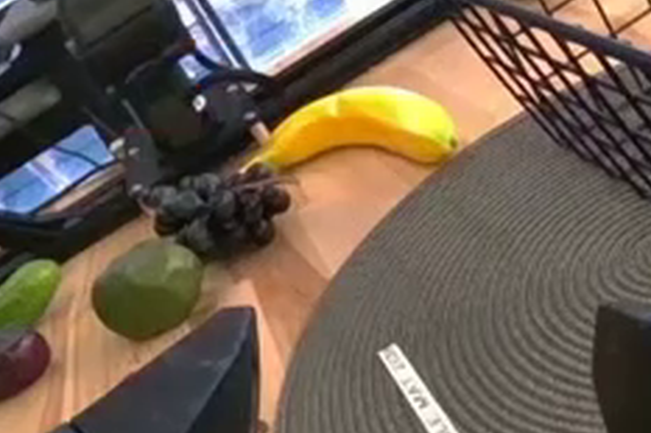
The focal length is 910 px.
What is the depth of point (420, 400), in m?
0.372
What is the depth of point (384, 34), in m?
0.765
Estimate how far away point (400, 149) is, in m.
0.569
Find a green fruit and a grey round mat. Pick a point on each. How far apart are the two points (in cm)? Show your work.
Green fruit: at (152, 286), depth: about 53.1 cm
Grey round mat: at (535, 386), depth: about 34.5 cm
Offset across the image: about 18.7 cm
Depth offset = 53.1 - 34.5 = 18.6 cm
Distance = sqrt(offset across the image^2 + depth offset^2) = sqrt(18.7^2 + 18.6^2) = 26.4 cm
